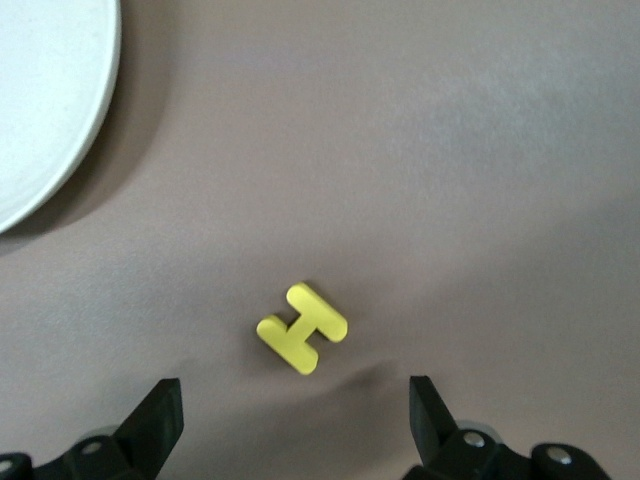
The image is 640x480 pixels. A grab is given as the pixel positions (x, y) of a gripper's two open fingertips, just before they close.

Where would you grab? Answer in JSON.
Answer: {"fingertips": [[253, 372], [358, 277]]}

